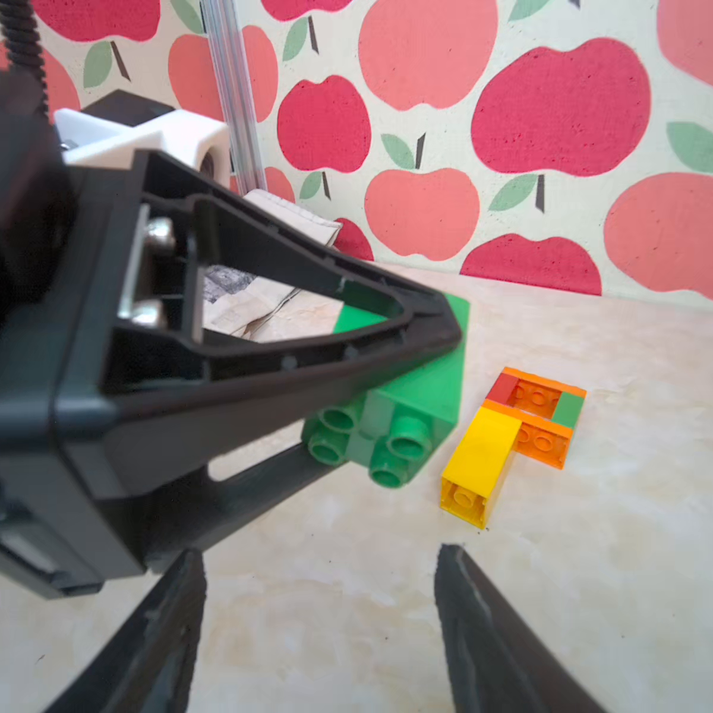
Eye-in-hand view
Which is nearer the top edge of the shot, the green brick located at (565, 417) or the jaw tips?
the green brick located at (565, 417)

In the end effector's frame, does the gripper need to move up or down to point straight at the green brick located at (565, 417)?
down

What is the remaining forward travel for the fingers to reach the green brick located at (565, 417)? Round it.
7 inches

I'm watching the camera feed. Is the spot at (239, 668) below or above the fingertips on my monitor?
below

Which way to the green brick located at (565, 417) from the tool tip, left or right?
right

